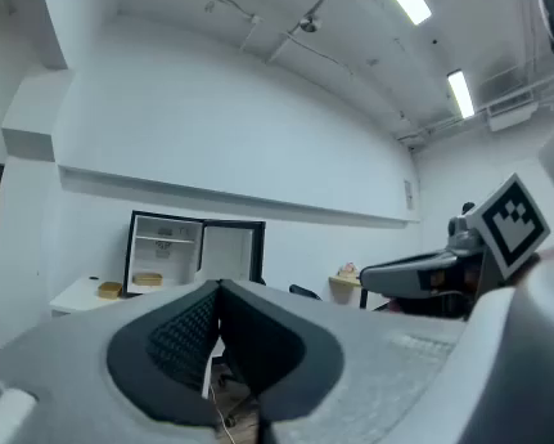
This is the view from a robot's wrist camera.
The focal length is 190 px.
Q: Pick the nearer of the container at pixel (149, 277) and the spot at (382, 93).
A: The container at pixel (149, 277) is nearer the lens.
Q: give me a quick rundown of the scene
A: It's a white-walled room with a high ceiling, seen past a dark gripper in the foreground. A small fridge with its door open stands by the wall, with a tan box inside and another on the white surface beside it. On the right there's a robotic-looking arm or gripper with a black and white square marker, near a small wooden ledge with some items on it.
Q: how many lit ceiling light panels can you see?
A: Two
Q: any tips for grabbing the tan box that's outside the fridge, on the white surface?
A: Grip it gently by its sides and lift straight up
